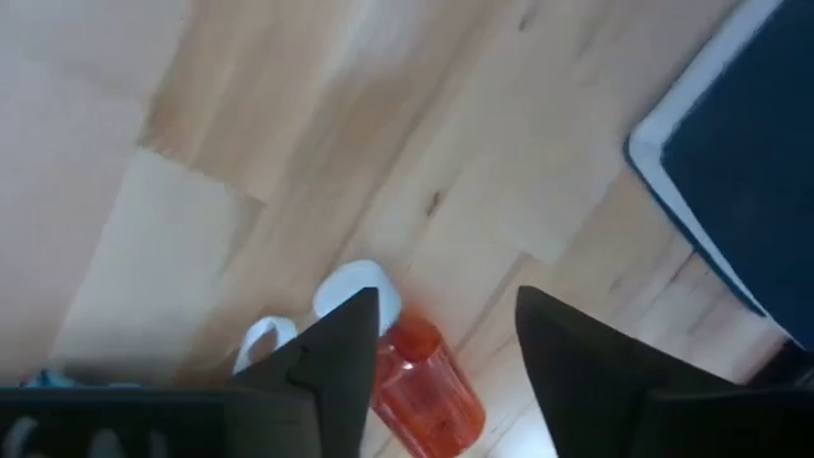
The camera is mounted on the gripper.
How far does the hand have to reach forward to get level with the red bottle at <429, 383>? 5.1cm from the fingertips.
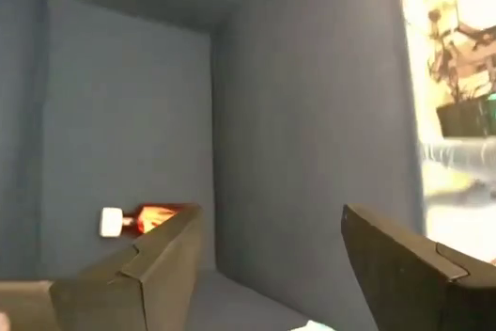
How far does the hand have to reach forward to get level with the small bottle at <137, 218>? 20.7cm from the fingertips.
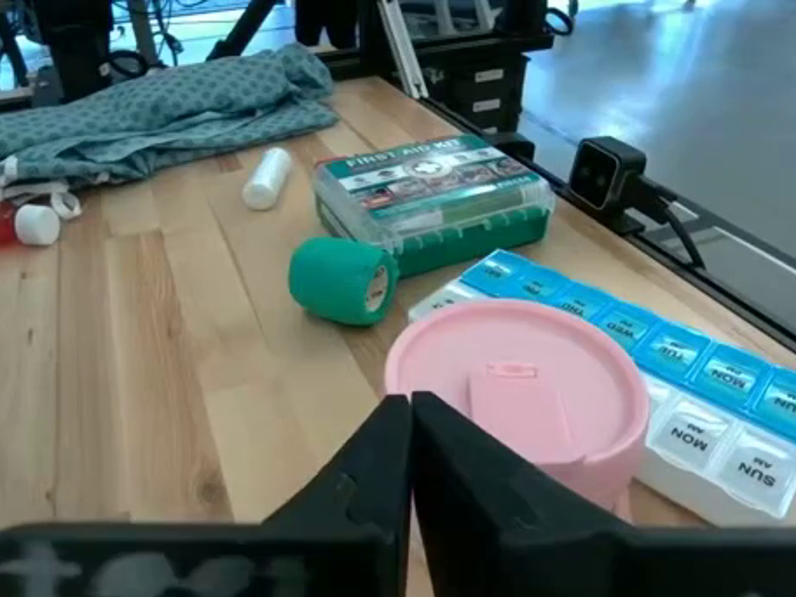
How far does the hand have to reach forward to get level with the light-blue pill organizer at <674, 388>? 14.0cm from the fingertips.
